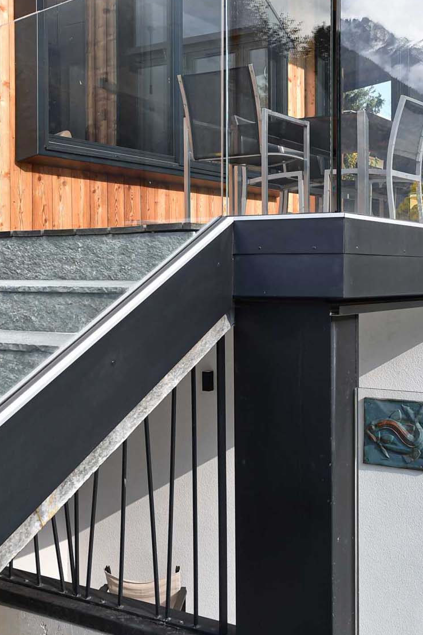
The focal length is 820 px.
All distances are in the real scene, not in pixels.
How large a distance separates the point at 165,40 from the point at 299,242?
88cm

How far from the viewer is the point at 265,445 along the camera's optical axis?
2.69 metres

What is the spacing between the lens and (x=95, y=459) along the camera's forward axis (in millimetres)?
2298

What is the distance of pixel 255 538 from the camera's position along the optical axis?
273 cm

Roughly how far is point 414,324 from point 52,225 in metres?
2.44

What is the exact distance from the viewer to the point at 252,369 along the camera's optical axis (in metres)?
2.70

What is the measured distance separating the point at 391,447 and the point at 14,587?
71.3 inches

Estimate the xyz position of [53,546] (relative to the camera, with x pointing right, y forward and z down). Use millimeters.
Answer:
(-940, 5036, 1366)

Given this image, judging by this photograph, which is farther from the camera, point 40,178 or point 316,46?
point 40,178

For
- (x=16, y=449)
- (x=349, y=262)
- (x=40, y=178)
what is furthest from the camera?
(x=40, y=178)

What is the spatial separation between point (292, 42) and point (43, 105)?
3.09 ft

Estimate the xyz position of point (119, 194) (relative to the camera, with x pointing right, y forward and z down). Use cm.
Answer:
(-30, 266, -40)

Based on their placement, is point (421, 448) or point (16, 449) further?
point (421, 448)

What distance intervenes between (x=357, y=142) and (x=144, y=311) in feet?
3.11

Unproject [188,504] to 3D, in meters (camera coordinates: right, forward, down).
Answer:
(-0.12, 4.63, 1.04)

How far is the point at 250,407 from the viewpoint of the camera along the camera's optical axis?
2.71m

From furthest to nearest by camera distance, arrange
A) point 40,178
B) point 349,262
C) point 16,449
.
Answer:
point 40,178 > point 349,262 > point 16,449

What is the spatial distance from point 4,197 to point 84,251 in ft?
4.47

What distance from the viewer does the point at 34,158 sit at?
347 cm

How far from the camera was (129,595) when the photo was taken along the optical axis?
4212 millimetres

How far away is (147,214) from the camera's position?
264 centimetres

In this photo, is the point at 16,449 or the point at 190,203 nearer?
the point at 16,449

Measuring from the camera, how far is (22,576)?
3627 mm
